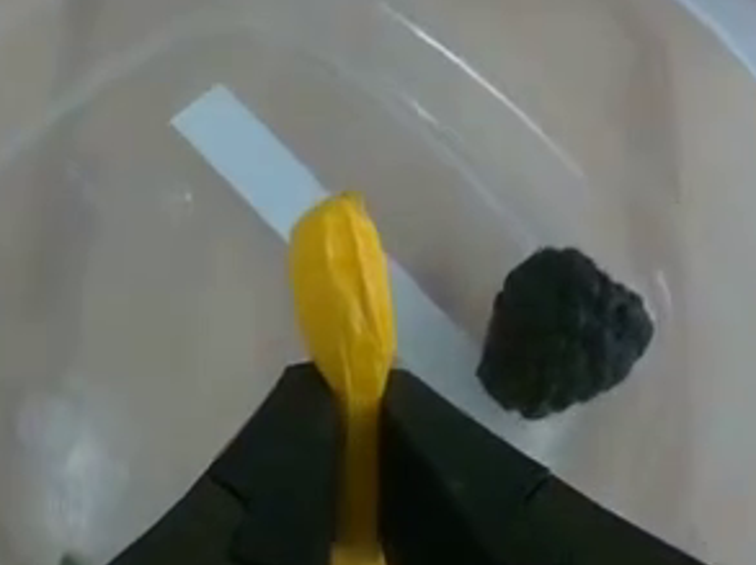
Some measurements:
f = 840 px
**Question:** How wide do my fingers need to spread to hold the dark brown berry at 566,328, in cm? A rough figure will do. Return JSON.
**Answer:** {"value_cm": 2}

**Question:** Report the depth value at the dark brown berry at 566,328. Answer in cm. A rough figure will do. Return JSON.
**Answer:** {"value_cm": 12}

